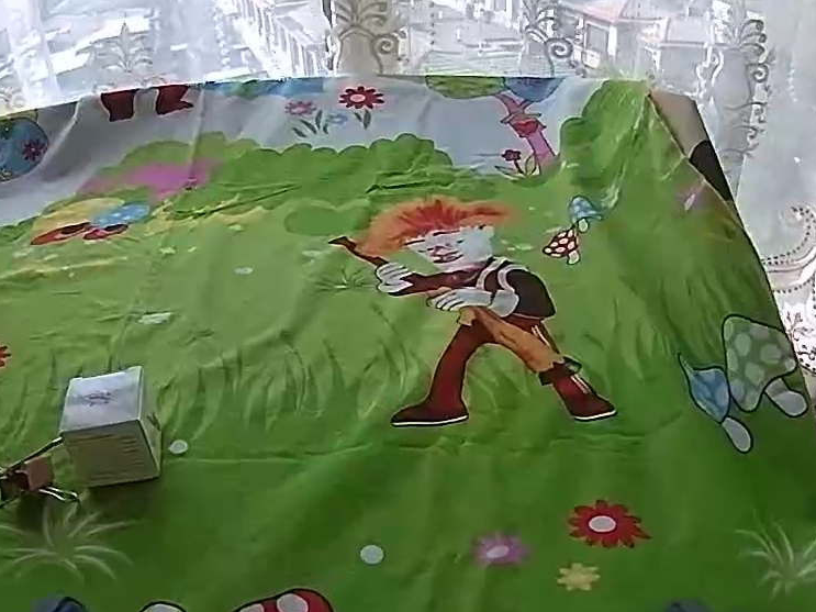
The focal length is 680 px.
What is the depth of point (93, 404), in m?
0.31
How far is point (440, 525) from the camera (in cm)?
30.1
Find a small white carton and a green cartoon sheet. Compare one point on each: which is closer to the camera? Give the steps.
Small white carton: pixel (110, 429), depth ≈ 30.3 cm
Green cartoon sheet: pixel (458, 345), depth ≈ 39.4 cm
Compare the depths: 30.3 < 39.4
Answer: small white carton
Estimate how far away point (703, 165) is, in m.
0.37
